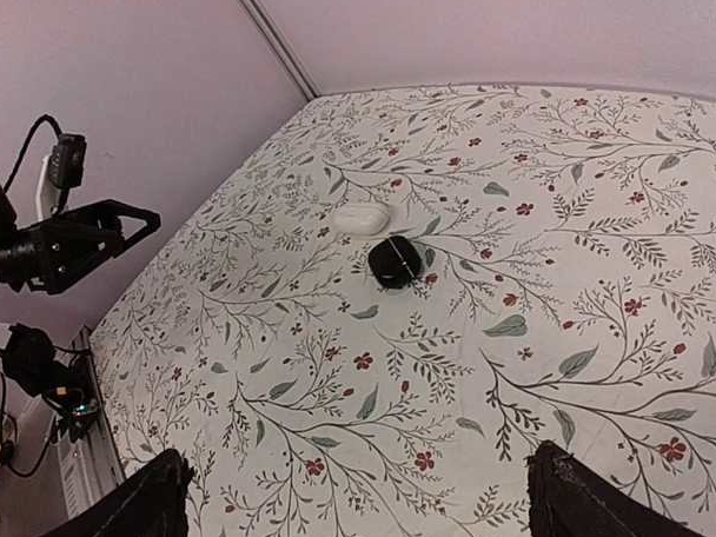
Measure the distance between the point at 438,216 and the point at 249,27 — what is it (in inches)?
26.87

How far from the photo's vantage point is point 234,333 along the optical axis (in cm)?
43.5

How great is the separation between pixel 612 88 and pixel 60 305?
3.304 ft

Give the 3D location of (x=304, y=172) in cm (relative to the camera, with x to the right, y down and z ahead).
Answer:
(-8.3, -14.9, 60.9)

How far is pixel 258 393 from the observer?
0.359 meters

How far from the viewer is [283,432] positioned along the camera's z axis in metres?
0.317

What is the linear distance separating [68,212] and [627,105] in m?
0.616

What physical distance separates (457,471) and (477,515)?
3.3cm

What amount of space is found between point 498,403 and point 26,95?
0.857 meters

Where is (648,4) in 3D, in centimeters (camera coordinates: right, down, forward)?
(32.1, -29.0, 29.4)

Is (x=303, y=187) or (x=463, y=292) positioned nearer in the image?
(x=463, y=292)

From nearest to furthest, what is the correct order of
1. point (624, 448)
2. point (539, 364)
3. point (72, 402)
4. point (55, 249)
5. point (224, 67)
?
point (624, 448) < point (539, 364) < point (55, 249) < point (72, 402) < point (224, 67)

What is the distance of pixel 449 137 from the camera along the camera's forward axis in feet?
1.585

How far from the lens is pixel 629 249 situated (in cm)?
26.6

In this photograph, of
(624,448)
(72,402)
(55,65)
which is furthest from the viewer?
(55,65)

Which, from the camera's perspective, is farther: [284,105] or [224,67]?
[284,105]

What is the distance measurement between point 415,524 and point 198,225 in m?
0.625

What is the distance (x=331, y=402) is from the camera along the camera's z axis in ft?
1.037

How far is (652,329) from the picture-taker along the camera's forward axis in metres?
0.220

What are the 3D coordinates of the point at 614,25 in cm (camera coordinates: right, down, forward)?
(30.3, -28.5, 34.6)

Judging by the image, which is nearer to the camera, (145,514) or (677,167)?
(145,514)

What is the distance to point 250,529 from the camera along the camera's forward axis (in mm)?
266

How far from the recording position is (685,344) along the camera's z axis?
201 mm
